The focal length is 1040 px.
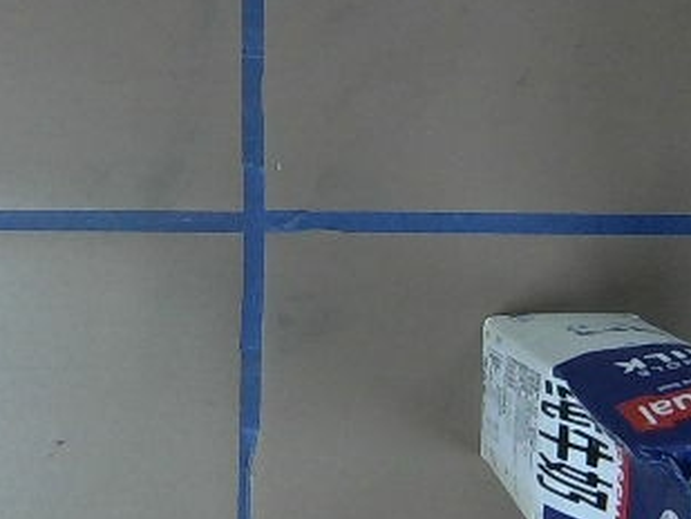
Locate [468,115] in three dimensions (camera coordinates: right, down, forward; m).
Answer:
(0.057, -0.067, 0.489)

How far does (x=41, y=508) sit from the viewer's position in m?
0.498

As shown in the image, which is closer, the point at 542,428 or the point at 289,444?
the point at 542,428

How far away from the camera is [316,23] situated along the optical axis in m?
0.477

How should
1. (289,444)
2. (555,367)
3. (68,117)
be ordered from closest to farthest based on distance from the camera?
(555,367) < (68,117) < (289,444)

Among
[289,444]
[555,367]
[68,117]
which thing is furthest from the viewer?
[289,444]

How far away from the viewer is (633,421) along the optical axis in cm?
34.2

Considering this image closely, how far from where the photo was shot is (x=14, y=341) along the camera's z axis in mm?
485

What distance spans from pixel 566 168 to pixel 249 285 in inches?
6.23

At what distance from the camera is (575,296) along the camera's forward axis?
50.6 centimetres

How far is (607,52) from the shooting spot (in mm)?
490

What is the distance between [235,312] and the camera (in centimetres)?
49.2

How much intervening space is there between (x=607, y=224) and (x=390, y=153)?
108mm

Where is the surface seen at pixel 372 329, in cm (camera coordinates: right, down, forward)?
(1.3, 3.4, 49.9)

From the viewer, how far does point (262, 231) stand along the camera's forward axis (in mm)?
488

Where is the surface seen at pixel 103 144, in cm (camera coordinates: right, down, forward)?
(-11.2, -5.3, 47.6)

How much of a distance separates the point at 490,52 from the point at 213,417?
0.707ft

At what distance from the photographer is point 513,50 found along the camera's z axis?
1.594 ft

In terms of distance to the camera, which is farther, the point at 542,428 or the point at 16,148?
the point at 16,148

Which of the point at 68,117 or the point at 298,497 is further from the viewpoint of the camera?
the point at 298,497

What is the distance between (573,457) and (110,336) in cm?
22.3

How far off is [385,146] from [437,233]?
0.048 metres

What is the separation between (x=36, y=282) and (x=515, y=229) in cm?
22.7
